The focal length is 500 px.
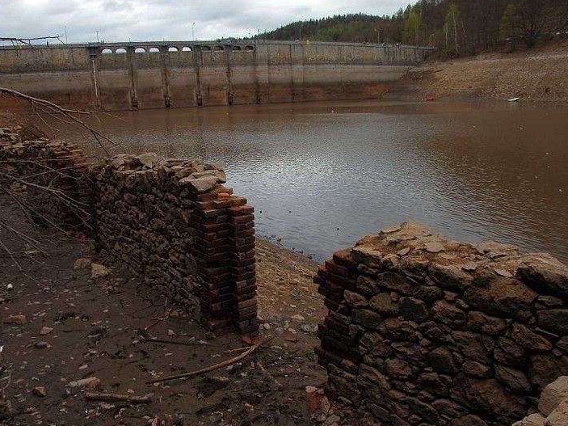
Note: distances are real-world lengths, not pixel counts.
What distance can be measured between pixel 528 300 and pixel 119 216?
6544 millimetres

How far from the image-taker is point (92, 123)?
1564 inches

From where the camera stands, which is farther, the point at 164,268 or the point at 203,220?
the point at 164,268

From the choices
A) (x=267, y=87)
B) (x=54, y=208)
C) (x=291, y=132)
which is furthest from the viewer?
(x=267, y=87)

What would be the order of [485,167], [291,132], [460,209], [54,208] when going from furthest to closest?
[291,132] > [485,167] > [460,209] > [54,208]

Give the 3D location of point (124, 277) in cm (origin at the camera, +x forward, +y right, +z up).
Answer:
(793, -259, -105)

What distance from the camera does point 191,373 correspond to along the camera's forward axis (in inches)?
205

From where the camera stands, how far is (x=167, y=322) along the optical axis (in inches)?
254

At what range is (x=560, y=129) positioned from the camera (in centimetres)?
2515

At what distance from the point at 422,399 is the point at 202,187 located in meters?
3.40

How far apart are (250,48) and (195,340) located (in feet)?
194

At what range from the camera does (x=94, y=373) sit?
5.19 meters

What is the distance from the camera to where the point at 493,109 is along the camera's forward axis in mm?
38573

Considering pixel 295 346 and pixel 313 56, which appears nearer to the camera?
pixel 295 346

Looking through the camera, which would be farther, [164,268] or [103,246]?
[103,246]

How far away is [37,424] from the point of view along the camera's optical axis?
4.29 meters

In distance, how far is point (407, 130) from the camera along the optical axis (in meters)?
28.9

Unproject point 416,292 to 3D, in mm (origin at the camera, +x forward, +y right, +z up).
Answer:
(3834, 1012, -606)

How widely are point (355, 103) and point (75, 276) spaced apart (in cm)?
5440

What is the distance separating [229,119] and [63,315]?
37.0 metres

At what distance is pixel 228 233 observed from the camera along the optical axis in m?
6.09

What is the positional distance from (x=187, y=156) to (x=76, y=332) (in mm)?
16794

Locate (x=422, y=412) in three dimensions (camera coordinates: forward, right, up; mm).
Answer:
(3936, 1092, -1572)
